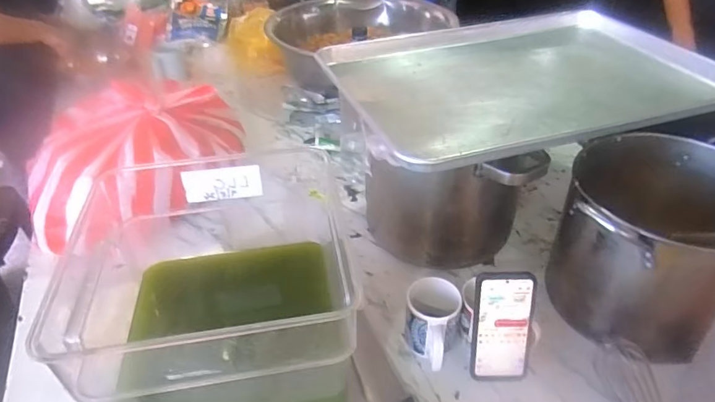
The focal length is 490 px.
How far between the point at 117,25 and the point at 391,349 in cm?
156.6

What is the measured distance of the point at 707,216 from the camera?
30.74 inches

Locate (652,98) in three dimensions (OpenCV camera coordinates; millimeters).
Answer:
(470, -164, 785)

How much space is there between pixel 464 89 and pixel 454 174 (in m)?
0.15

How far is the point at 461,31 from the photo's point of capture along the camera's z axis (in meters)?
0.98

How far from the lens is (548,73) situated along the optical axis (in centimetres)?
86.9

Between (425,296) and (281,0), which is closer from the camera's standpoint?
(425,296)

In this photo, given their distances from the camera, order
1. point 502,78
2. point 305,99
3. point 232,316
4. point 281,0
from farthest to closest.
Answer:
point 281,0 > point 305,99 > point 502,78 > point 232,316

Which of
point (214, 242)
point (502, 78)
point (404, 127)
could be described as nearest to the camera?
point (404, 127)

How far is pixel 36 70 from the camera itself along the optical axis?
1567mm

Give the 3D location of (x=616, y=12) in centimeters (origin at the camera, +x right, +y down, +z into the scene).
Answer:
(116.0, -84.2, 220.0)

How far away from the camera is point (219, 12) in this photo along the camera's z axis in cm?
173.5

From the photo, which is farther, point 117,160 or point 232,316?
point 117,160

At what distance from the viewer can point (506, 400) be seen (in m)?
0.69

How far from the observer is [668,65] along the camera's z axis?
86.5 cm

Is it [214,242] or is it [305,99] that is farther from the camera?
[305,99]

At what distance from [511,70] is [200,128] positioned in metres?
0.63

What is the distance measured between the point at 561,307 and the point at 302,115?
828 millimetres

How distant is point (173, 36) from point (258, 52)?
0.35m

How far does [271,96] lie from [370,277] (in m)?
0.79

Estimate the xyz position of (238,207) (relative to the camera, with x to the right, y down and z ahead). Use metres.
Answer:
(-0.245, 0.013, 1.012)

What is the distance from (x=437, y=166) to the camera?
1.938 feet

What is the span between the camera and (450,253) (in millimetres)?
860
